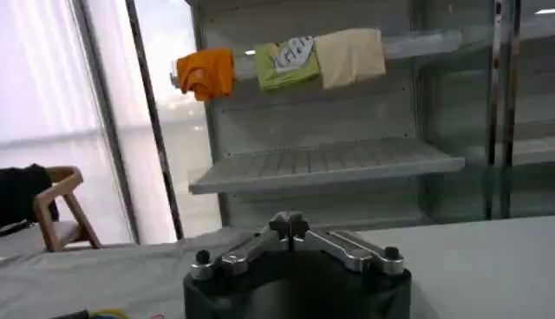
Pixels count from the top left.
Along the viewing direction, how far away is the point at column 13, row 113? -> 67.8 inches.
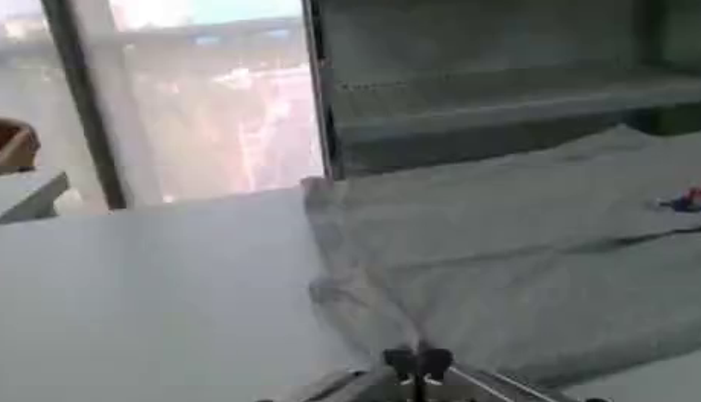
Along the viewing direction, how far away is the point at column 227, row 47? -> 60.4 inches.
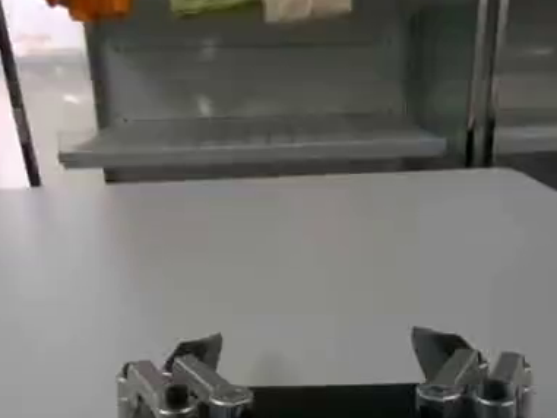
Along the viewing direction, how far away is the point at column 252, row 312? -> 12.0 inches.
